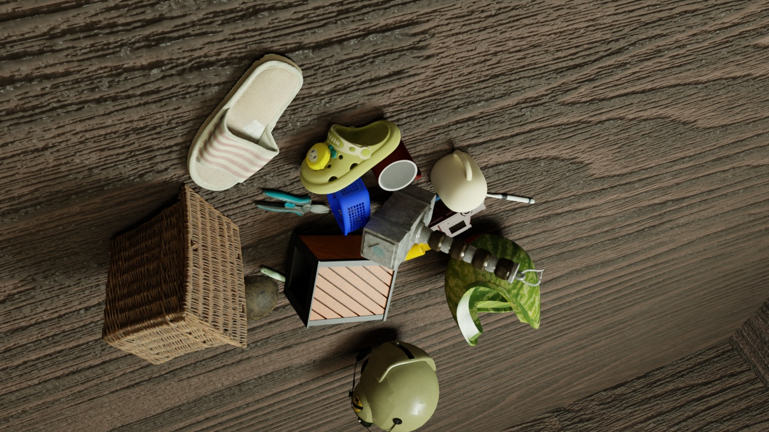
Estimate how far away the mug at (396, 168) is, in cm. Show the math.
Edge pixels: (400, 141), (420, 177)
True size across the view: about 7.4 cm
Size in the image = sqrt((420 - 400)^2 + (177 - 141)^2) = 41 px
Focal length: about 550 px
Distance = focal length * true size / size in the image = 550 * 7.4 / 41 = 99.3 cm
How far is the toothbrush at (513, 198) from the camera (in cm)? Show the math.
Edge pixels: (487, 193), (535, 201)
True size across the view: about 11.2 cm
Size in the image = sqrt((535 - 487)^2 + (201 - 193)^2) = 49 px
Distance = focal length * true size / size in the image = 550 * 11.2 / 49 = 125.7 cm
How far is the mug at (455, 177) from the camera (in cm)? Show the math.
Edge pixels: (442, 156), (475, 208)
True size across the view: about 12.1 cm
Size in the image = sqrt((475 - 442)^2 + (208 - 156)^2) = 62 px
Distance = focal length * true size / size in the image = 550 * 12.1 / 62 = 107.3 cm
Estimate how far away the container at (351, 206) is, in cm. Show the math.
Edge pixels: (342, 188), (362, 228)
True size across the view: about 8.2 cm
Size in the image = sqrt((362 - 342)^2 + (228 - 188)^2) = 45 px
Distance = focal length * true size / size in the image = 550 * 8.2 / 45 = 100.2 cm
